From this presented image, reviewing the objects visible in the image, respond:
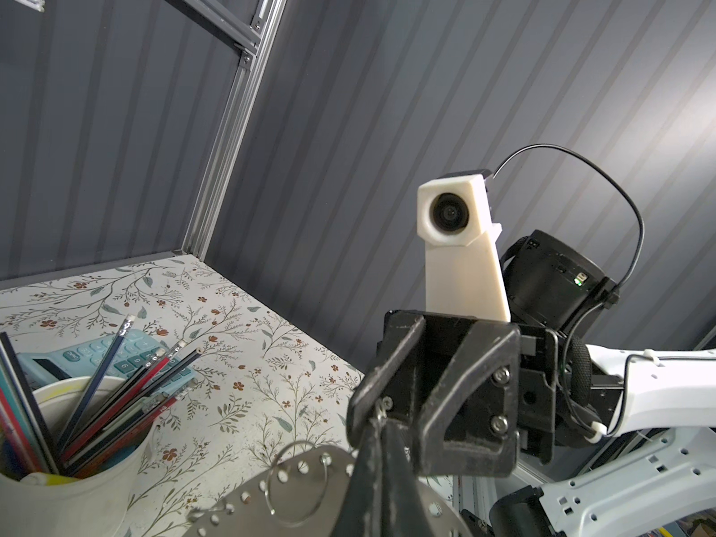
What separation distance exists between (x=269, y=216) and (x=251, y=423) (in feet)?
1.392

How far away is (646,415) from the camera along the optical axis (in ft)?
0.775

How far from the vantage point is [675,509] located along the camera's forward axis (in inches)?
10.86

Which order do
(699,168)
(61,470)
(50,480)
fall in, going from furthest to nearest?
(699,168) → (61,470) → (50,480)

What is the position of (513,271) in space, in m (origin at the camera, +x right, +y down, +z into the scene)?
(0.122, 0.002, 0.227)

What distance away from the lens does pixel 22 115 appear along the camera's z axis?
41.2 cm

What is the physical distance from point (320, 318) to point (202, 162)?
41.7 centimetres

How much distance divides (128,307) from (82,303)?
5.5cm

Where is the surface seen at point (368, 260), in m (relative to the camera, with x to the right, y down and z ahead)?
(0.025, -0.017, 0.663)

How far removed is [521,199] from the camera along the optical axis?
0.548 m

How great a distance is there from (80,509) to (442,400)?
0.288 metres

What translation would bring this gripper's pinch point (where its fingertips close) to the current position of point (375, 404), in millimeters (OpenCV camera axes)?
(1, 2, 31)

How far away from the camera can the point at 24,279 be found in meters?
0.484

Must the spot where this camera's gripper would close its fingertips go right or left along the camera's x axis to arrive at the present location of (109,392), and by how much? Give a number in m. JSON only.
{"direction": "left", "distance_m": 0.229}

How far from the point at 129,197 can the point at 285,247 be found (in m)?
0.295

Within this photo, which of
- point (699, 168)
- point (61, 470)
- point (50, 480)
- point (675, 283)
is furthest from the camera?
point (675, 283)

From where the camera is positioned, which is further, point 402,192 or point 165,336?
point 402,192

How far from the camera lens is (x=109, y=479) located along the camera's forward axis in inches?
9.42

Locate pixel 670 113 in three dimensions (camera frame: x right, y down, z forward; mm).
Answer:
(516, -239, 459)

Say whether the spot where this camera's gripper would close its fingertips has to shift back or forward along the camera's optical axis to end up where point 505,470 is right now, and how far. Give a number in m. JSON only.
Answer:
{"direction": "forward", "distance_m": 0.045}

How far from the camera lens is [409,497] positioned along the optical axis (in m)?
0.065

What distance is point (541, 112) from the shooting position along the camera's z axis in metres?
0.514

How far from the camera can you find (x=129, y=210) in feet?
1.973

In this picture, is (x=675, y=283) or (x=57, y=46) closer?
(x=57, y=46)

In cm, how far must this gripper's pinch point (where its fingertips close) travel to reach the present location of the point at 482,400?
7.6

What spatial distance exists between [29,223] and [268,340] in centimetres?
38.4

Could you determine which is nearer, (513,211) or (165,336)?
(165,336)
